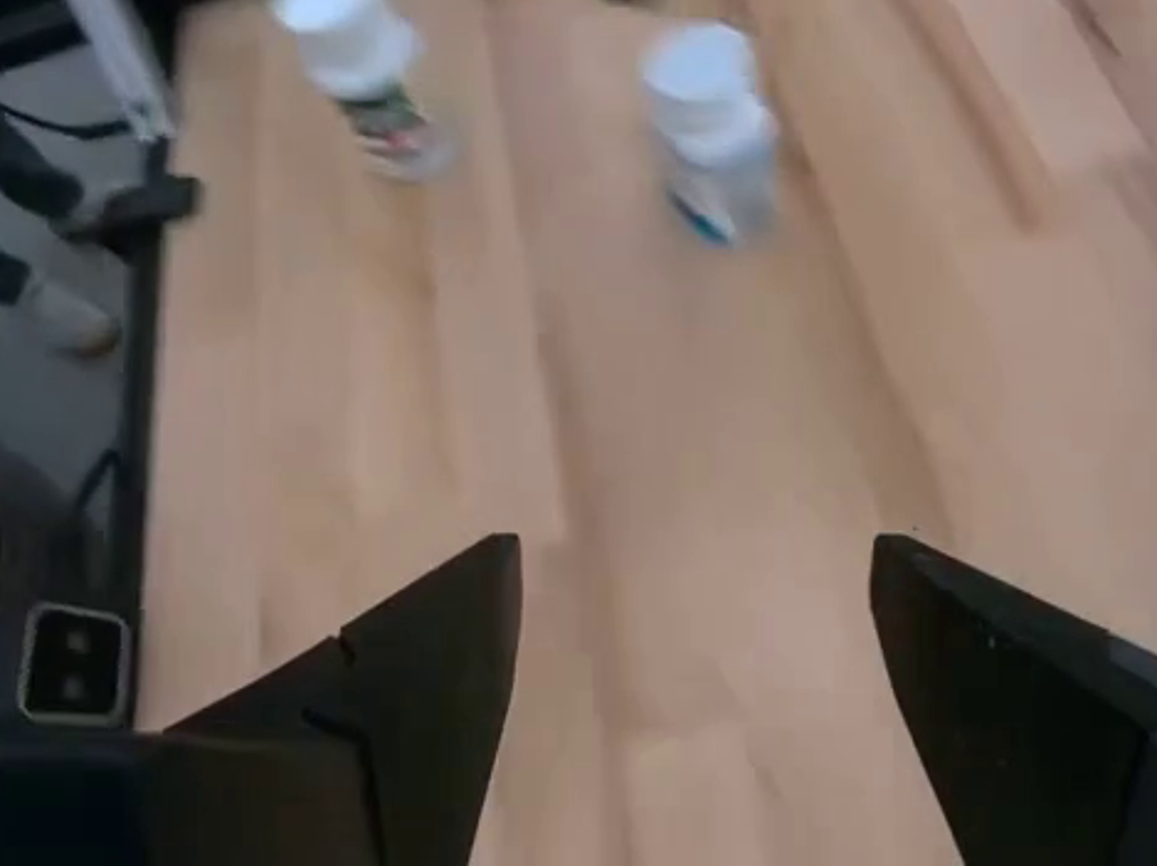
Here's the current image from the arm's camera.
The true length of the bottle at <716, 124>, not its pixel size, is 3.6 inches.
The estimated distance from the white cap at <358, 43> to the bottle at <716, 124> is 6.5 inches.
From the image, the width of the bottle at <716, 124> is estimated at 1.7 inches.
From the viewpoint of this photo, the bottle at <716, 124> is 11.7 inches away.
